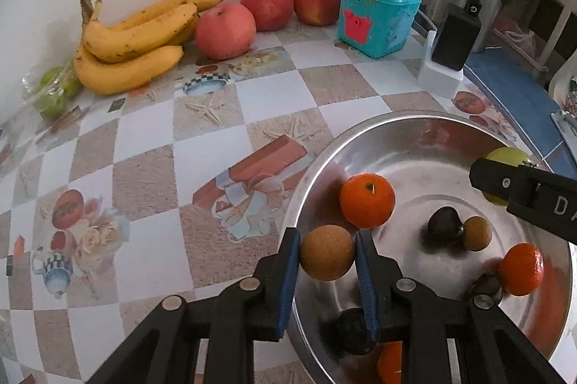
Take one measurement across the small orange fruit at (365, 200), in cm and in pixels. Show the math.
True size ≈ 3.5 cm
Opposite edges: (339, 200), (394, 200)
Size in pixels = 394 - 339 = 55 px
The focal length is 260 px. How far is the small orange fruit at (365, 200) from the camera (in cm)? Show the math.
Distance from the camera = focal length * true size / size in pixels = 260 * 3.5 / 55 = 16.5 cm
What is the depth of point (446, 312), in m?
0.066
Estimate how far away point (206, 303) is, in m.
0.071
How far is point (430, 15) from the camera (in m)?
0.356
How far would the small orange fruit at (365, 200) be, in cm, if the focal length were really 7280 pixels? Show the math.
Distance from the camera = focal length * true size / size in pixels = 7280 * 3.5 / 55 = 463.3 cm
